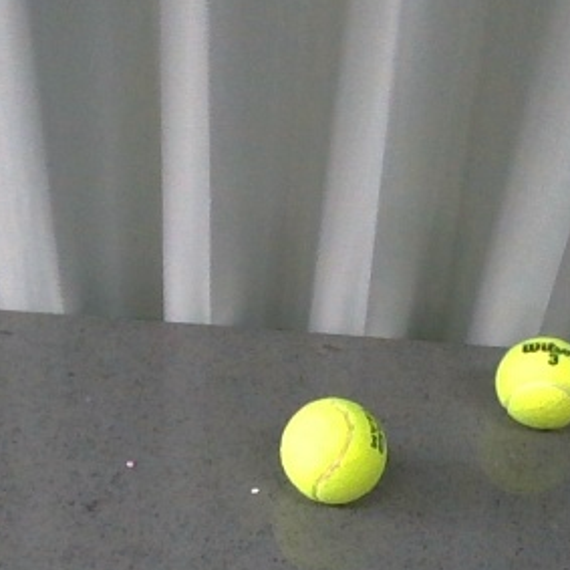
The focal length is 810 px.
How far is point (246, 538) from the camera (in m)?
0.490
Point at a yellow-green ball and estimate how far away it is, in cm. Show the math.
Pixel: (544, 381)
Endpoints: (544, 337), (544, 428)
Size in the image = 428 - 337 = 91 px
Actual size ≈ 6.8 cm
Distance = focal length * actual size / size in the image = 810 * 6.8 / 91 = 60.5 cm
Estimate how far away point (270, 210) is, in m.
0.676
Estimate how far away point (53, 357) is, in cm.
66.4
